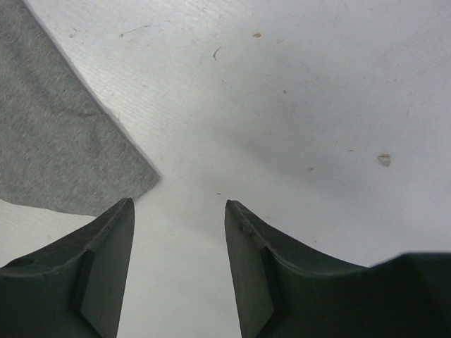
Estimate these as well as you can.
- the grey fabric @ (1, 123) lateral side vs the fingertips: Left
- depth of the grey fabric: 24.7 cm
